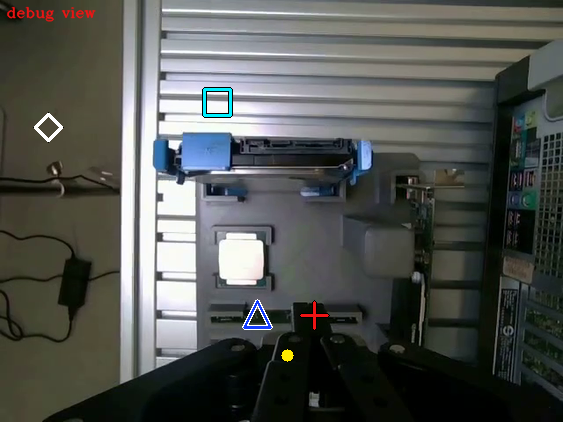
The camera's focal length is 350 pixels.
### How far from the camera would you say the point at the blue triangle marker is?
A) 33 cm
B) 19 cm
A

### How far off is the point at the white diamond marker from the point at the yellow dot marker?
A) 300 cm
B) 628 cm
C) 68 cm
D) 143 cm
D

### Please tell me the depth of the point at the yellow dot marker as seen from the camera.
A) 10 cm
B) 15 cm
A

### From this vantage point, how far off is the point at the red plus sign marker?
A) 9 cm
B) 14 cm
B

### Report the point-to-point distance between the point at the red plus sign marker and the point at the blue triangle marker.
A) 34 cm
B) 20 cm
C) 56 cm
B

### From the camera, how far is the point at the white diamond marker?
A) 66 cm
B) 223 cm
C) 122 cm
C

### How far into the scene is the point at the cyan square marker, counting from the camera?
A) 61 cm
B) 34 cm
B

